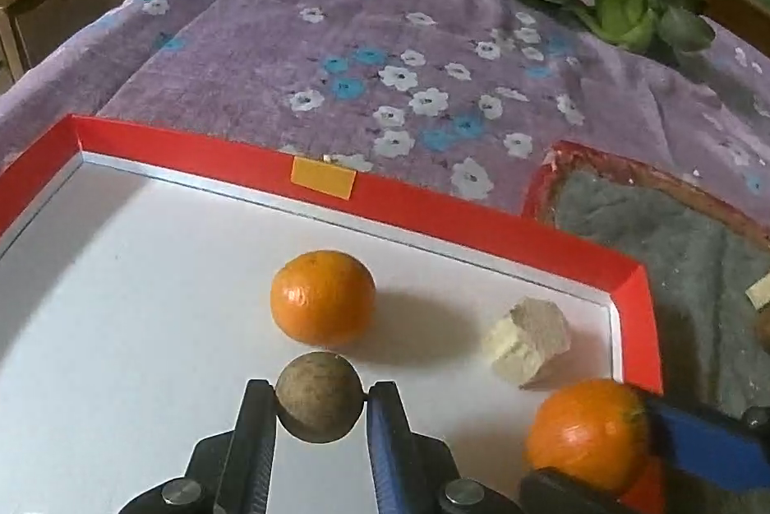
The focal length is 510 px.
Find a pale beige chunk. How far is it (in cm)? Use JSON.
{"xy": [525, 340], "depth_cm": 15.5}
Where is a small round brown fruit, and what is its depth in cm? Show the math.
Pixel: (319, 396)
Endpoints: (315, 352), (325, 442)
Size in the image = sqrt((325 - 315)^2 + (442 - 352)^2) = 91 px
Real size ≈ 2.1 cm
Distance from the camera = focal length * real size / size in the image = 510 * 2.1 / 91 = 11.8 cm
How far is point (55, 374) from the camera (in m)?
0.15
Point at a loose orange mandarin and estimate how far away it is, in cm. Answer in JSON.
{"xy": [321, 295], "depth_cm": 15.1}
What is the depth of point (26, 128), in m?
0.23
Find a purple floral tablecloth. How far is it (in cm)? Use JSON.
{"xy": [325, 29], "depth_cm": 31.0}
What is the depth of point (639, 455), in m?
0.10
